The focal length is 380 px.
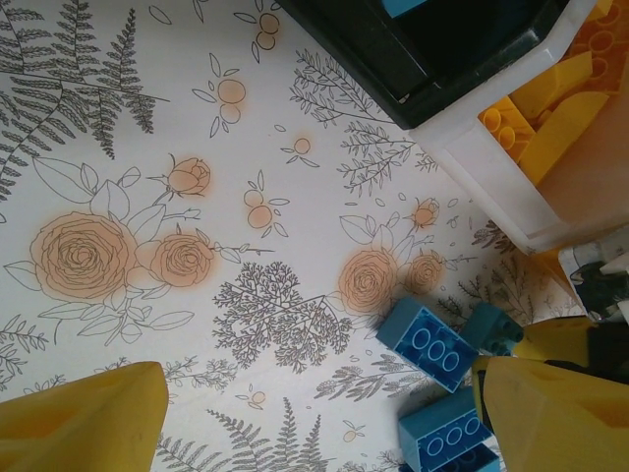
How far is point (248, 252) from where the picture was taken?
197mm

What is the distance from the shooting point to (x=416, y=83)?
0.555ft

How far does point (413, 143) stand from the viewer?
0.22 m

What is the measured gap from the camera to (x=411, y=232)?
0.774 ft

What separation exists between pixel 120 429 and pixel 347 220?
159 millimetres

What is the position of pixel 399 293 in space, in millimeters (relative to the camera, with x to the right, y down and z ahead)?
(51, 36, 241)

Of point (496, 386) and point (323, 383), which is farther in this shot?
point (323, 383)

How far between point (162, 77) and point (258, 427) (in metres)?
0.19

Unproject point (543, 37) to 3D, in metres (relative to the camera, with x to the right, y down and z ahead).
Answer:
(0.088, -0.077, 0.148)

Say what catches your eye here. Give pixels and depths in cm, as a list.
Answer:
- white bin (482,177): 19.5 cm
- black bin (431,59): 16.6 cm

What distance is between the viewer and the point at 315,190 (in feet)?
0.67

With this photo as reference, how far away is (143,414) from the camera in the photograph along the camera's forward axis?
83 mm

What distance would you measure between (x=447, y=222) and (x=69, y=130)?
8.25 inches

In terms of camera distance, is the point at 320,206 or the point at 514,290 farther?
the point at 514,290

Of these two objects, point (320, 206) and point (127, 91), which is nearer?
point (127, 91)

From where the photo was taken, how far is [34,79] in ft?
0.49

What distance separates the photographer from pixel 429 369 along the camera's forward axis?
0.779 feet

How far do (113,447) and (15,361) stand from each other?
131 millimetres
